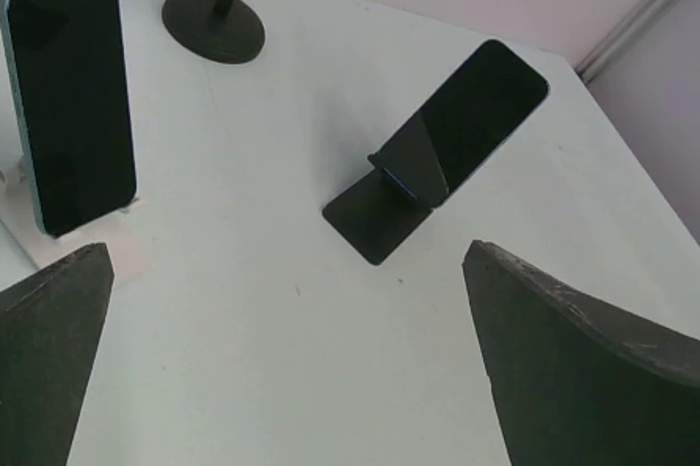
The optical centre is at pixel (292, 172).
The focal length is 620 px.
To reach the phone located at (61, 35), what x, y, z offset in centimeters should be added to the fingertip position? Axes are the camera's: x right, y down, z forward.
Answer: (-12.3, -9.2, 18.2)
